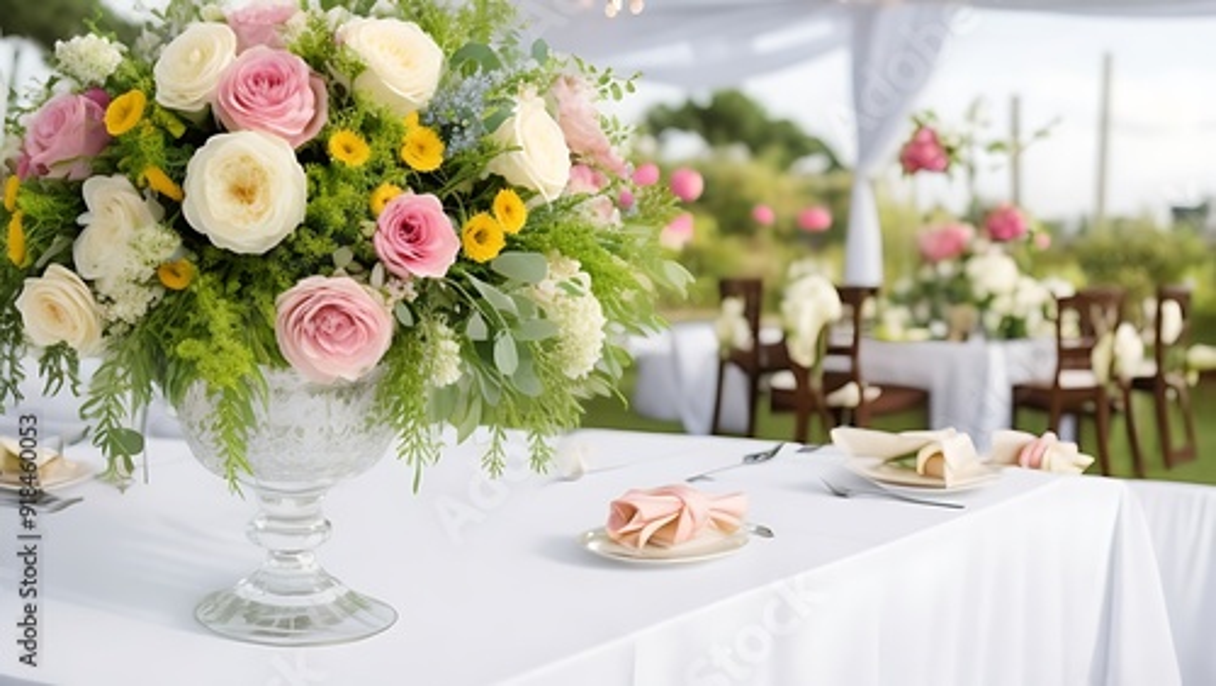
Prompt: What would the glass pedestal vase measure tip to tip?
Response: 0.26 meters.

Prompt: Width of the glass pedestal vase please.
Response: 0.18 meters.

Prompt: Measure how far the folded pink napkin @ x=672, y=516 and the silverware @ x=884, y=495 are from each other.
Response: 0.52 meters.

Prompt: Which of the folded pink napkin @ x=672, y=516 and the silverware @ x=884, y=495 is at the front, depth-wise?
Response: The folded pink napkin.

